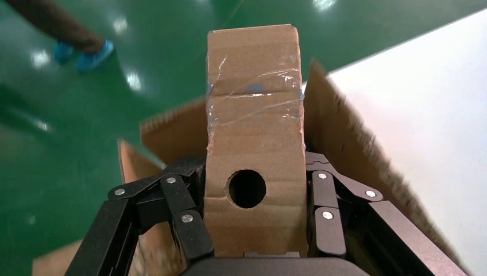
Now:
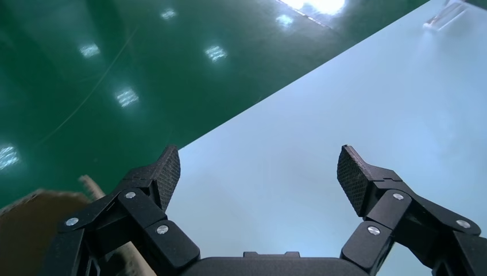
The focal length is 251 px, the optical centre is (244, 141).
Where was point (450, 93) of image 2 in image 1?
out of view
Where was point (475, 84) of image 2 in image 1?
out of view
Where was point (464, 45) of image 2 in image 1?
out of view
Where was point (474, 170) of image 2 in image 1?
out of view
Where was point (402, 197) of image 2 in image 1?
on the gripper
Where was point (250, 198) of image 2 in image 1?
[392, 111]
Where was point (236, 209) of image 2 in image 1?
[378, 118]
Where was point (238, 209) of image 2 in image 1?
[380, 118]
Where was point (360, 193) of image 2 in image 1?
on the gripper
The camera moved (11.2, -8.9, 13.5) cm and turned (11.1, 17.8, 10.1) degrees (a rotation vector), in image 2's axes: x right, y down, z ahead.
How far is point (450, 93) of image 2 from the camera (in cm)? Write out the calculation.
In image 1: out of view, so can't triangulate
Depth by eye ≈ 55.8 cm
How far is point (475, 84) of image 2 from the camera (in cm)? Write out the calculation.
In image 1: out of view, so can't triangulate
Depth by eye ≈ 57.6 cm
